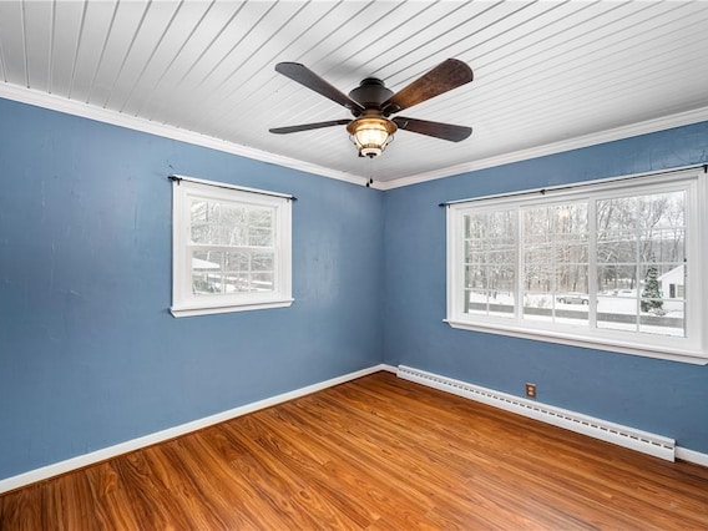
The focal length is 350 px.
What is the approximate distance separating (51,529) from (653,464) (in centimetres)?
362

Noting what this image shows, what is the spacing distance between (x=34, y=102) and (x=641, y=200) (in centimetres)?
422

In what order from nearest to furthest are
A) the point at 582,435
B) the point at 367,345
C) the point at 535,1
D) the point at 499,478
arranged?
the point at 535,1 → the point at 499,478 → the point at 582,435 → the point at 367,345

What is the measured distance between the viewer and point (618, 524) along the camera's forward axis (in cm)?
176

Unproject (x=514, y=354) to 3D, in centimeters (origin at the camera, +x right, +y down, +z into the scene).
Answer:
(150, 83, 317)

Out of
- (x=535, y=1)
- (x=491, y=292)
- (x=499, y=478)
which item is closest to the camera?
(x=535, y=1)

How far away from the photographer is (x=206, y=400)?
9.72ft

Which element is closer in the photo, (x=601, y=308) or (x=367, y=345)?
(x=601, y=308)

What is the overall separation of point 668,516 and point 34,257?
3966 millimetres

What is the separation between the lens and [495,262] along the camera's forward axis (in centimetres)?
345

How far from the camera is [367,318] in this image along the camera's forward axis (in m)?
4.24

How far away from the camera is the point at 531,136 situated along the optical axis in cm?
277

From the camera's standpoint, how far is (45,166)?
2.29 meters

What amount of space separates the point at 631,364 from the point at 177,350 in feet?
11.5

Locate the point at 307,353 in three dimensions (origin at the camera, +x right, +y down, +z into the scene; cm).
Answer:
(-48, 92, 364)

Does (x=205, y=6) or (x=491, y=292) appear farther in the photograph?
(x=491, y=292)

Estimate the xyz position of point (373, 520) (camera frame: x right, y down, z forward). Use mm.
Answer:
(107, 1362, 1848)

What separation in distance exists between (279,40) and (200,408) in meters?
2.74

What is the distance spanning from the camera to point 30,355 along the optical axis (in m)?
2.24

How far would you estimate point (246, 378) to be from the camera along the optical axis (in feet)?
10.5

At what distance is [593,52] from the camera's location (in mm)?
1678

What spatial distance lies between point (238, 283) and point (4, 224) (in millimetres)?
1531

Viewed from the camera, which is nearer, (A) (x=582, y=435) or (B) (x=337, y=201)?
(A) (x=582, y=435)
